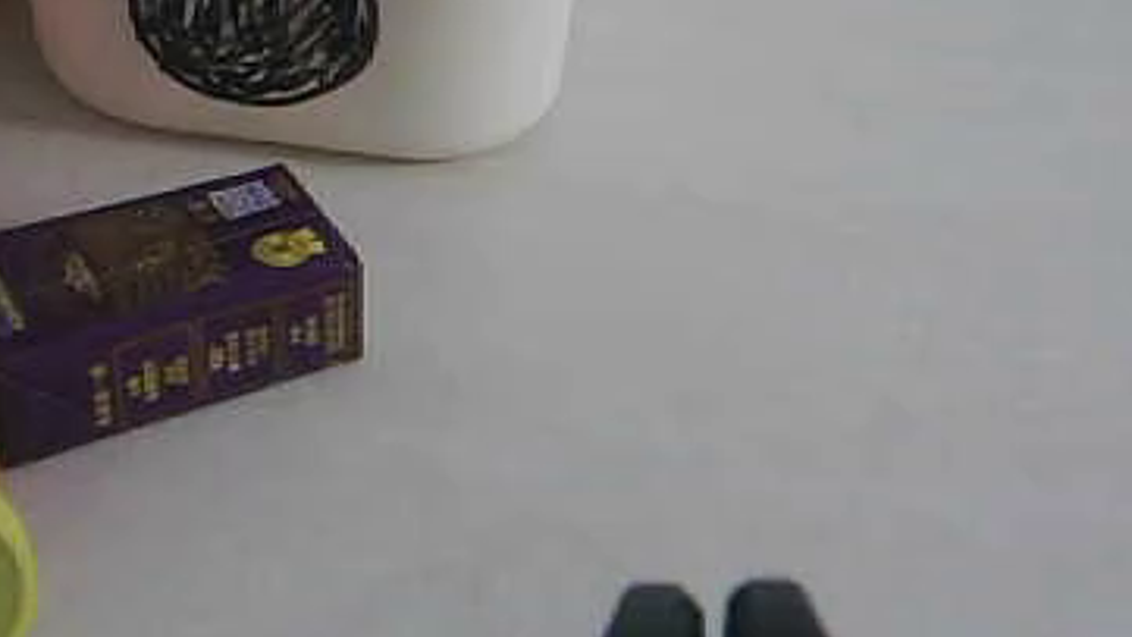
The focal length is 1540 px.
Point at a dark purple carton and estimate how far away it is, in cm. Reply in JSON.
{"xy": [117, 318], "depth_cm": 34.7}
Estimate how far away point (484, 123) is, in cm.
46.8
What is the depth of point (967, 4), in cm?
62.3
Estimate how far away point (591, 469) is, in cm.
38.0
